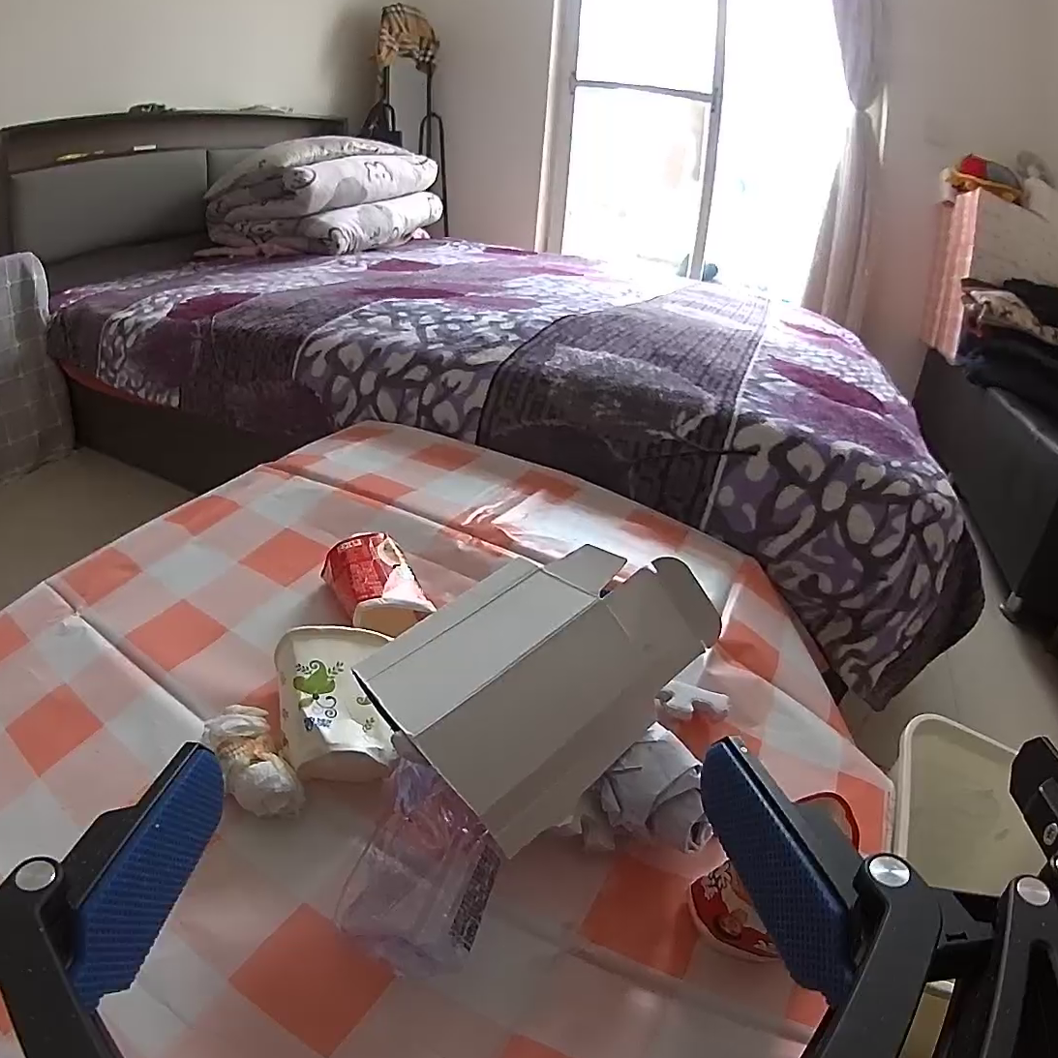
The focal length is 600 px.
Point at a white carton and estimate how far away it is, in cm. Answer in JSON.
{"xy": [530, 683], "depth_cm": 24.4}
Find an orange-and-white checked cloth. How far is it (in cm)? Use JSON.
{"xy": [600, 1054], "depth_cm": 18.7}
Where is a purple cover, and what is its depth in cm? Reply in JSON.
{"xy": [735, 412], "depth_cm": 54.7}
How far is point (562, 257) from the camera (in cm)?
177.2
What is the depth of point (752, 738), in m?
0.331
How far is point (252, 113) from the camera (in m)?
1.552
